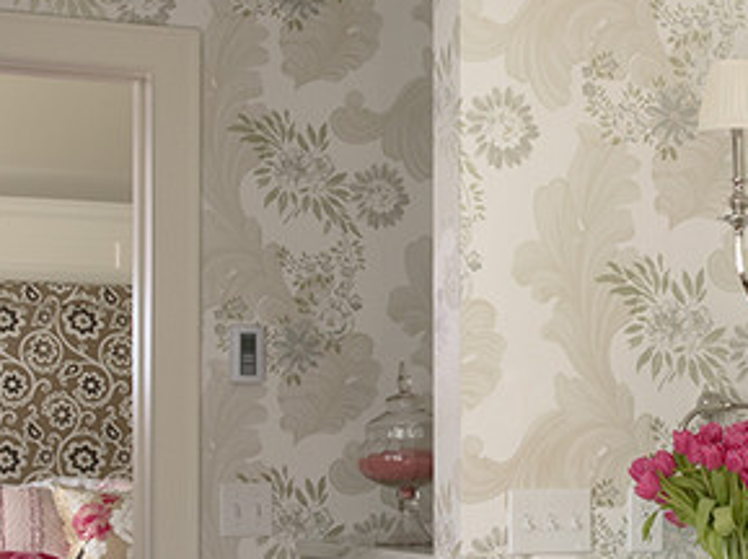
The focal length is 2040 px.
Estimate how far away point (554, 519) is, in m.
3.543
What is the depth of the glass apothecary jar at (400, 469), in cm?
420.7
